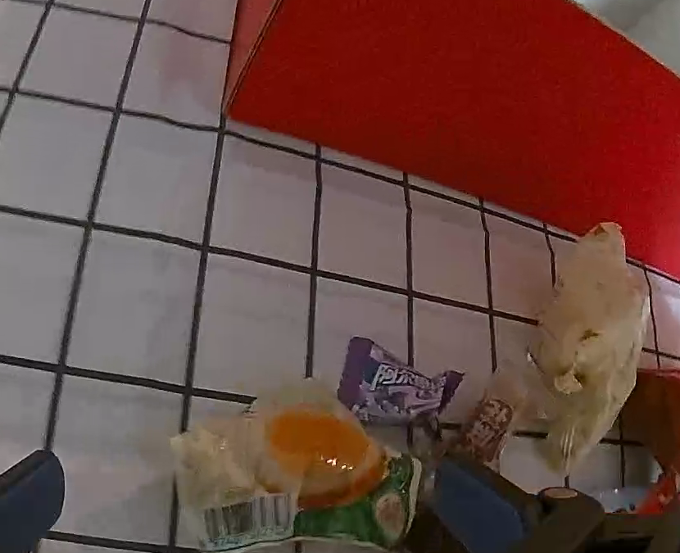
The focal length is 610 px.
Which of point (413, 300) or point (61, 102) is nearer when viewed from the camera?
point (61, 102)

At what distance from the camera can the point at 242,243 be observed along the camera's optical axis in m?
0.201

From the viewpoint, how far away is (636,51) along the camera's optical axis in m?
0.163

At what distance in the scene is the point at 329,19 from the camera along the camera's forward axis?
170 mm

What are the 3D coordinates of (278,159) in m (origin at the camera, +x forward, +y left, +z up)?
(0.221, 0.022, 0.043)

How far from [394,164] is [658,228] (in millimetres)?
134

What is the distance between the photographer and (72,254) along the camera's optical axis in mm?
174

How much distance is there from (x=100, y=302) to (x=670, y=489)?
0.766ft

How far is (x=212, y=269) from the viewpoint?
0.192 m

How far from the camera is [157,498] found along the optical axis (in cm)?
15.8

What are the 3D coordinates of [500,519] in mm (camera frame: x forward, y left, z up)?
(103, -30, -43)

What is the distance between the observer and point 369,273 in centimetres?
21.9

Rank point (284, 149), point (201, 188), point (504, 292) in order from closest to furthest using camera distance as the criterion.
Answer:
1. point (201, 188)
2. point (284, 149)
3. point (504, 292)

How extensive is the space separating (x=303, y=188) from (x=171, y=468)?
0.109 meters

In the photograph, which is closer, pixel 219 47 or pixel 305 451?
pixel 305 451

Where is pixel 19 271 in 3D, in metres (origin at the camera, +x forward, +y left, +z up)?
(0.164, 0.094, 0.002)

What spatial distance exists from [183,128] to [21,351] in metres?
0.097

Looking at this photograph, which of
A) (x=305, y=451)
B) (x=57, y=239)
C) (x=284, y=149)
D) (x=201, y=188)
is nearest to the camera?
(x=305, y=451)

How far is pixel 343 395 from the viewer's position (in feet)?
0.641

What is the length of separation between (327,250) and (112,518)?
0.374 ft

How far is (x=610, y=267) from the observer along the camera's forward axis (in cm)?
22.1

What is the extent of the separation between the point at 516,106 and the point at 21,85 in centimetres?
17.0

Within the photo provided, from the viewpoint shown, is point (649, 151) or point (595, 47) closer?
point (595, 47)
